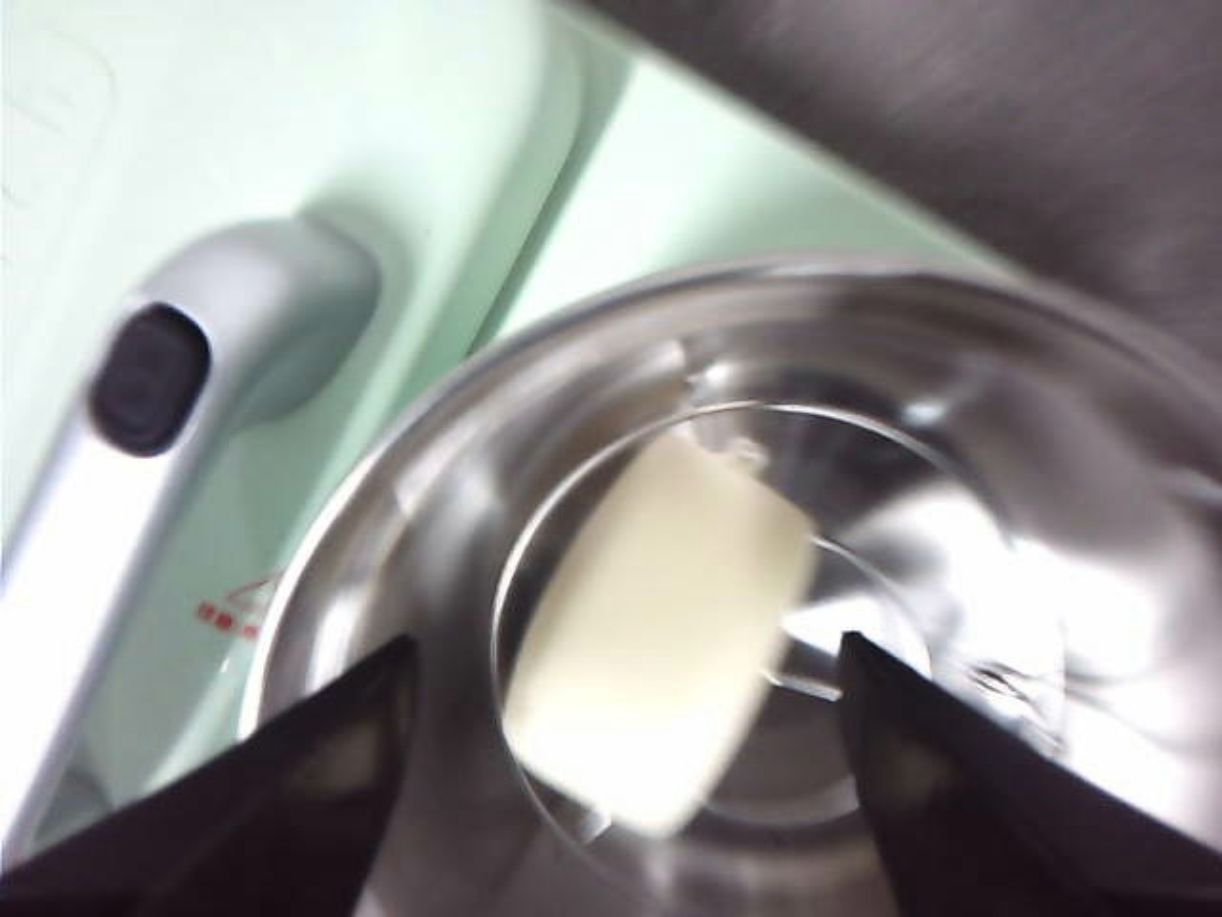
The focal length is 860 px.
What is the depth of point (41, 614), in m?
0.140
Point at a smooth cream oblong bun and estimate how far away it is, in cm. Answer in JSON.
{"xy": [659, 633], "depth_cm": 13.0}
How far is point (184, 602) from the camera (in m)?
0.173
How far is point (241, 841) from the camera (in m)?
0.077
